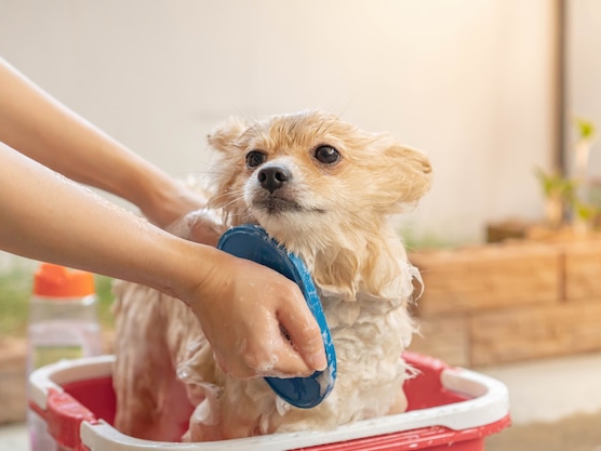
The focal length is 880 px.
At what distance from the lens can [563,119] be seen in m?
2.43

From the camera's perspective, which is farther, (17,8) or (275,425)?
(17,8)

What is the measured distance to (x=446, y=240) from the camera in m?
2.30

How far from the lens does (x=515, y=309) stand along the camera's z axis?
6.25 ft

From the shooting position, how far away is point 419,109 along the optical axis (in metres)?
2.22

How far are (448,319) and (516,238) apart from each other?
19.6 inches

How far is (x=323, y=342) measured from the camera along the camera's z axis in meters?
0.71

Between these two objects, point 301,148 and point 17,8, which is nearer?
point 301,148

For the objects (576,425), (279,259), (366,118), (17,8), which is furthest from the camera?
(366,118)

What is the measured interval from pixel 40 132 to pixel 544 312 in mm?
1304

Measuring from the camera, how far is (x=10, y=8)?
5.86 feet

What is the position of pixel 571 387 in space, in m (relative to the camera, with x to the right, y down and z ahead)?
(0.53, 0.32, 1.72)

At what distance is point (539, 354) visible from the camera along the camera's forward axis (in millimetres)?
1936

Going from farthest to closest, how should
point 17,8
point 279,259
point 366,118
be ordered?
point 366,118, point 17,8, point 279,259

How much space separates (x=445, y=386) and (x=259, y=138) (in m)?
0.41

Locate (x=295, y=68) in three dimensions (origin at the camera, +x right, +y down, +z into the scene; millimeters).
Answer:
(-11, -367, 2059)

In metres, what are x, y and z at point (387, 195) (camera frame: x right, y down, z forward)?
(0.08, -0.03, 0.78)

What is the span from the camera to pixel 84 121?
988 millimetres

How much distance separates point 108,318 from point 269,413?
3.54ft

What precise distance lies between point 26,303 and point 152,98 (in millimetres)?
513

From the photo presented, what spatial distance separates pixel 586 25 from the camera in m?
2.36

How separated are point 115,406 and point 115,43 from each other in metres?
0.95

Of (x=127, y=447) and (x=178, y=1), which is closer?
(x=127, y=447)
